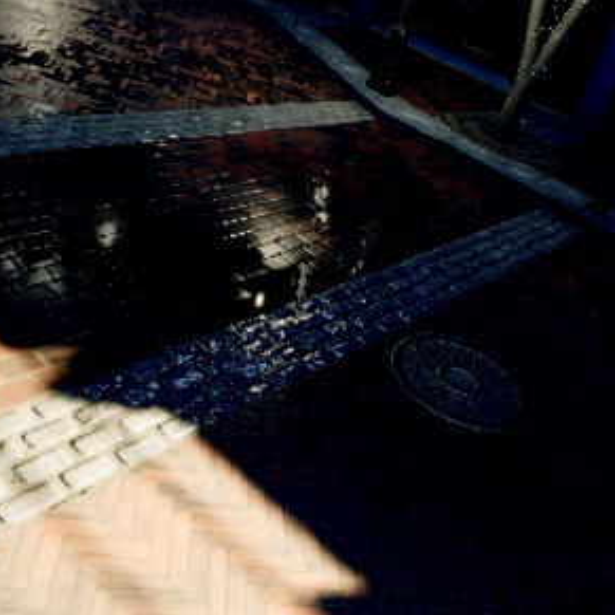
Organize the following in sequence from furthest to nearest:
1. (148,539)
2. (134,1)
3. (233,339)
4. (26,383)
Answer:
(134,1) > (233,339) > (26,383) > (148,539)

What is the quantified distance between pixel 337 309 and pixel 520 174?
4782mm

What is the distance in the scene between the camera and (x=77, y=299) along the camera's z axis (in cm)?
414

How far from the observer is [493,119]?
1067 centimetres

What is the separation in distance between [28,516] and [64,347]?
1178 millimetres

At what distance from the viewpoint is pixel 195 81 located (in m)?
8.48

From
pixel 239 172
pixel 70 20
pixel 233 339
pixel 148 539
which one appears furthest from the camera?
pixel 70 20

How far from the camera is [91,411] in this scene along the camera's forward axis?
3.38 meters

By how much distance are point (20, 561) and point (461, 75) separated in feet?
40.7

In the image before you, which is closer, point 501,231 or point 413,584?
point 413,584

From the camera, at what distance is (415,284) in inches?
220

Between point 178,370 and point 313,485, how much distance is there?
104 centimetres

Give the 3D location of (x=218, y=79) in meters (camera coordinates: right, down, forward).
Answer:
(-1.10, -2.78, 8.82)

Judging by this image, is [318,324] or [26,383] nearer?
[26,383]

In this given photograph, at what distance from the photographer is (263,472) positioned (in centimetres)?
336

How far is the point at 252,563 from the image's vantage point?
2.87 metres

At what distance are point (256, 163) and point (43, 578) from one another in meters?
4.92

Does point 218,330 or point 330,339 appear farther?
point 330,339

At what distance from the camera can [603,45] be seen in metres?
11.7

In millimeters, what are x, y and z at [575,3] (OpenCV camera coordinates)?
(3347, -3722, 8888)

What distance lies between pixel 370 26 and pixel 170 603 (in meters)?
13.5

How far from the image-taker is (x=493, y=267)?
6.34 meters

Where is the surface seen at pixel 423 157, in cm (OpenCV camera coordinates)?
(143, -178, 855)
